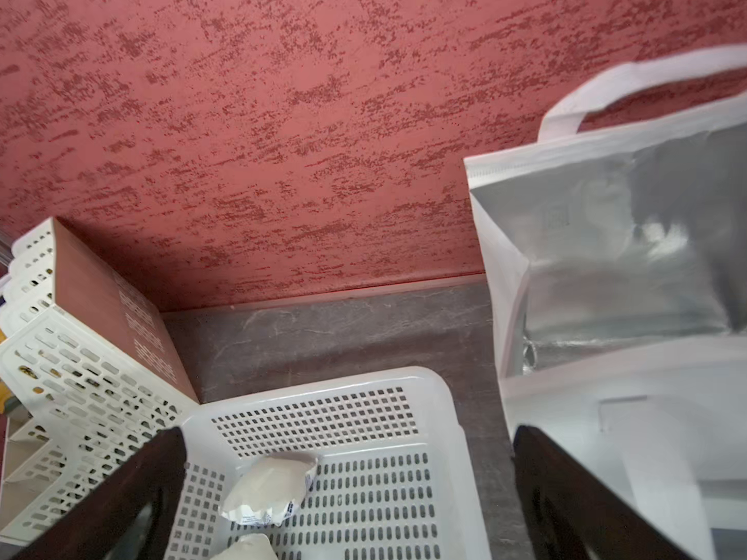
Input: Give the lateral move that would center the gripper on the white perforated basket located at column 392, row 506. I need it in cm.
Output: Right by 5.3 cm.
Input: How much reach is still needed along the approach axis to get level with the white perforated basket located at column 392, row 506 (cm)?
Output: Approximately 16.7 cm.
